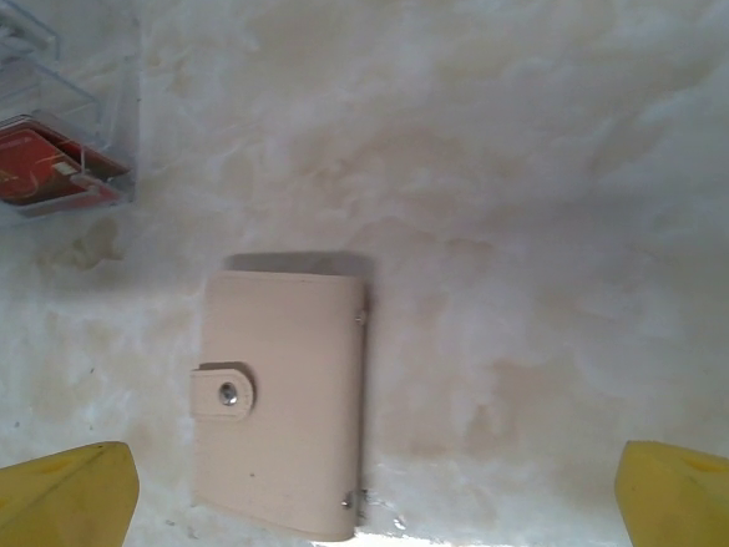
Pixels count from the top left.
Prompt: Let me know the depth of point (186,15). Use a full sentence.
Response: From the lens, point (186,15) is about 0.268 m away.

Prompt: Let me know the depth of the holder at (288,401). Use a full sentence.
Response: From the lens, the holder at (288,401) is about 0.201 m away.

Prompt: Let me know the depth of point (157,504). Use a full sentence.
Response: From the lens, point (157,504) is about 0.248 m away.

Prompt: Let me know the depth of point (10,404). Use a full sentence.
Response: From the lens, point (10,404) is about 0.309 m away.

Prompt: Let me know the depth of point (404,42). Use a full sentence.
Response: From the lens, point (404,42) is about 0.208 m away.

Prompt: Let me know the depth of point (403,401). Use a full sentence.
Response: From the lens, point (403,401) is about 0.195 m away.

